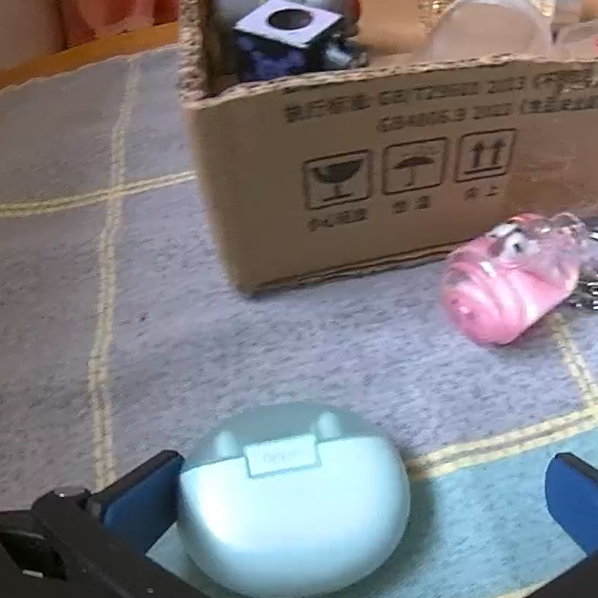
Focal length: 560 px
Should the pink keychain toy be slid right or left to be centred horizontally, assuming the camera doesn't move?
left
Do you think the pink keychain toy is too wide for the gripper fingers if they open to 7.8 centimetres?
no
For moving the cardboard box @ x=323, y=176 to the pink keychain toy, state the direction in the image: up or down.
down
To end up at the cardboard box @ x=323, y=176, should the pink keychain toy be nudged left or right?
left
